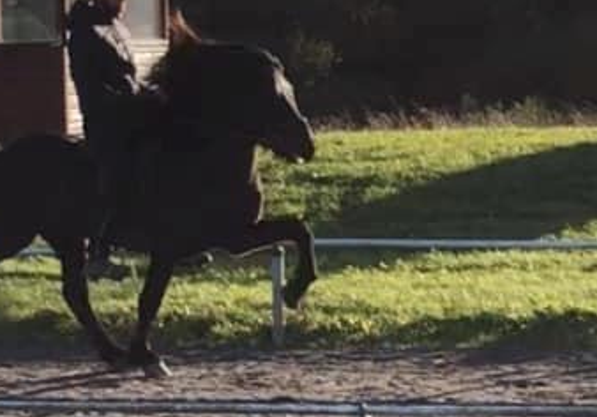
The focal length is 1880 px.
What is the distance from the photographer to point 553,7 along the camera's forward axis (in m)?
54.0

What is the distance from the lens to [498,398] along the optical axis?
11.7 metres

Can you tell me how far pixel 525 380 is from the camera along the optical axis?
12.4 meters

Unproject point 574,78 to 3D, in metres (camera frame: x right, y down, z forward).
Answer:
(7.33, -3.45, 50.50)

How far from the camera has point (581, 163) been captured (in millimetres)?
21098

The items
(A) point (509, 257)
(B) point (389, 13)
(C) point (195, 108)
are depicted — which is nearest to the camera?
(C) point (195, 108)

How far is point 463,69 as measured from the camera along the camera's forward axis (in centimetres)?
5164

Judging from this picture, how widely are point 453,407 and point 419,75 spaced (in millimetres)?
42224

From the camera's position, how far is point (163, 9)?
26.4 m

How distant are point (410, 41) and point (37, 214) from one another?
134ft

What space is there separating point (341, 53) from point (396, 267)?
3415 centimetres

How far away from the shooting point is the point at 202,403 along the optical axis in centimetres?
1065

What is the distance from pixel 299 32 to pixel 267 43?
3.03 ft

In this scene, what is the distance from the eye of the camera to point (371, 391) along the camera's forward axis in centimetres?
1205

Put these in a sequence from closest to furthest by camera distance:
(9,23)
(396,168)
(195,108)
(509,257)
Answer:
1. (195,108)
2. (509,257)
3. (396,168)
4. (9,23)

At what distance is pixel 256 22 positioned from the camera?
166 feet

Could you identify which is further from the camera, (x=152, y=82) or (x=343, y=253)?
(x=343, y=253)

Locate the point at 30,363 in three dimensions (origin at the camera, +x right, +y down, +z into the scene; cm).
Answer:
(-195, 113, 1364)

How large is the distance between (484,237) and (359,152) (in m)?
4.73

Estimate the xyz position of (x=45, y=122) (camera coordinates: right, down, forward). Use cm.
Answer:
(-331, -112, 2445)

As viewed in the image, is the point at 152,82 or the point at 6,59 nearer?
the point at 152,82

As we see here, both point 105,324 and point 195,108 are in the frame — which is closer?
point 195,108

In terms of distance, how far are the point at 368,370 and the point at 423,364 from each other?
1.31 ft
